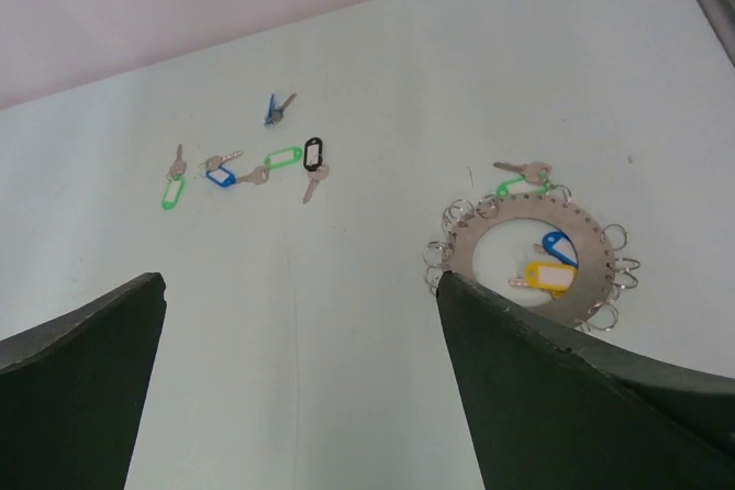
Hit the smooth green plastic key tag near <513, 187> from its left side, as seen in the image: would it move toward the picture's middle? no
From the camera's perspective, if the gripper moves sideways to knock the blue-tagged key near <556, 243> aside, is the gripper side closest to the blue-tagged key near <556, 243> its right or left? right
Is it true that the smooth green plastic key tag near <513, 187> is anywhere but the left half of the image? yes
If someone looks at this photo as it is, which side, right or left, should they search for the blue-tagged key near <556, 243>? right
